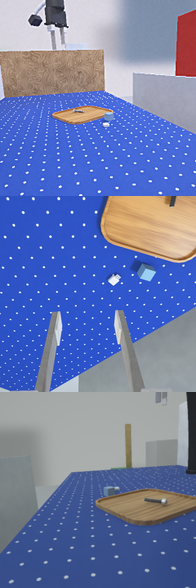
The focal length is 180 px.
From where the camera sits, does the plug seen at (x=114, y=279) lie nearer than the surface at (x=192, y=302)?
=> Yes
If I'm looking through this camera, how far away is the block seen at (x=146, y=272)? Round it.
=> 43 cm
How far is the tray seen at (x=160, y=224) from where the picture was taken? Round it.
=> 39 cm
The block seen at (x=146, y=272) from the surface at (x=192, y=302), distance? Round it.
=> 21 cm
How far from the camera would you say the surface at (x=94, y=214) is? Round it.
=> 36 cm
